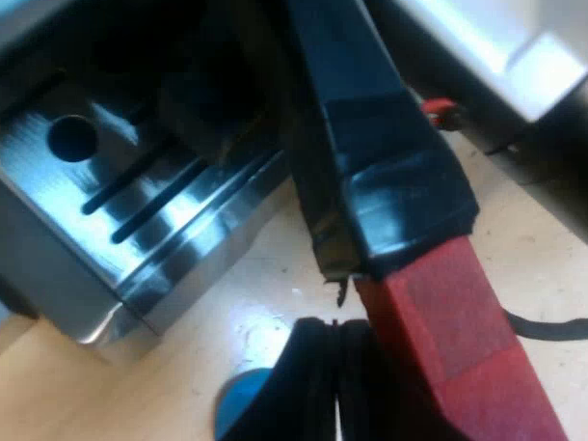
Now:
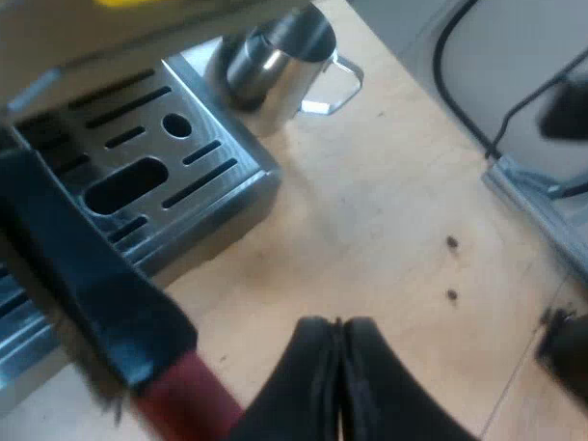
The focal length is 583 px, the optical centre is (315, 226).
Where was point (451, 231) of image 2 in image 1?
out of view
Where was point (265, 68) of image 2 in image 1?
out of view
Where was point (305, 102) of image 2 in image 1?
out of view
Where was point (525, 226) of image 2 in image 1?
out of view
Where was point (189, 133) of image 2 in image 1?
out of view
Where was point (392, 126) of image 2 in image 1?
out of view
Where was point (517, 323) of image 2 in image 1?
out of view
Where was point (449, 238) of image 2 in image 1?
out of view
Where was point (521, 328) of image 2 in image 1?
out of view
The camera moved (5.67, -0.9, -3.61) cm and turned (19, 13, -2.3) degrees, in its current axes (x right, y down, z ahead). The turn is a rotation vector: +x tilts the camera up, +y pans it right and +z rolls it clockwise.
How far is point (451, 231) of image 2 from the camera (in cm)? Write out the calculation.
Match in image 1: out of view, so can't triangulate
Estimated depth ≈ 55.7 cm
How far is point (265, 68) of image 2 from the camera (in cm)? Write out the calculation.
Match in image 1: out of view, so can't triangulate
Estimated depth ≈ 42.3 cm
